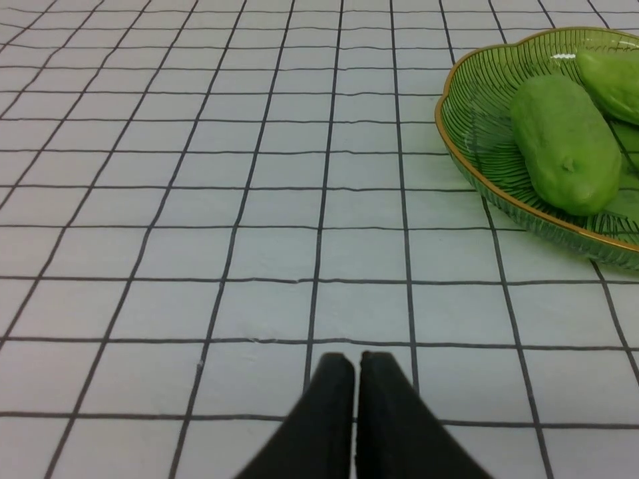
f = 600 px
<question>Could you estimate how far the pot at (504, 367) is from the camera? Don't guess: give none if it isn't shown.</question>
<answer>none</answer>
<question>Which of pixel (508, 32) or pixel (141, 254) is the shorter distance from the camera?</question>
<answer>Pixel (141, 254).</answer>
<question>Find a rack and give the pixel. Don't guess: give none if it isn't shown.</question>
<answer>none</answer>
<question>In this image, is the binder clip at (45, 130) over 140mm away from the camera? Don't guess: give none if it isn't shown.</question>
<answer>none</answer>
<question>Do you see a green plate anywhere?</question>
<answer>Yep.</answer>
